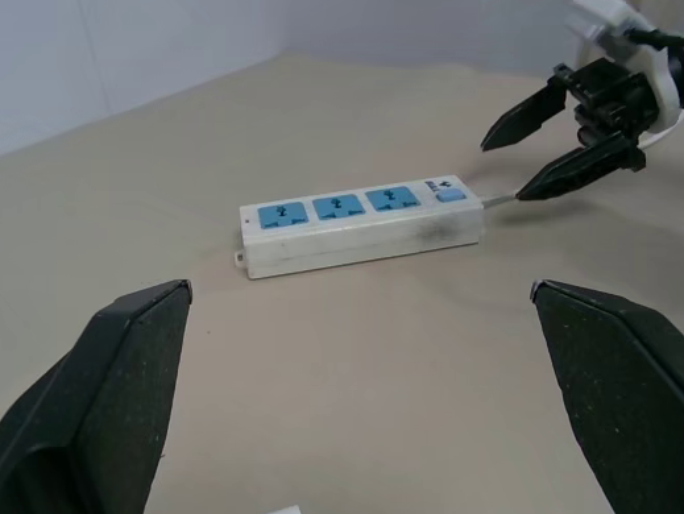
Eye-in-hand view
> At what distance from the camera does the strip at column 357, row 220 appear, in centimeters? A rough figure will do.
The camera is 37 cm from the strip at column 357, row 220.
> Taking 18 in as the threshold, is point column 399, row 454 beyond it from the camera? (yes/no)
no
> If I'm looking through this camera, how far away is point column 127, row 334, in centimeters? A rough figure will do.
7 cm, roughly.
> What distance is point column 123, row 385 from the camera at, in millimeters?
The depth is 68 mm.
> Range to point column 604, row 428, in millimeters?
About 82 mm.
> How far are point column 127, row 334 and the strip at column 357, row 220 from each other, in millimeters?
That's roughly 303 mm.
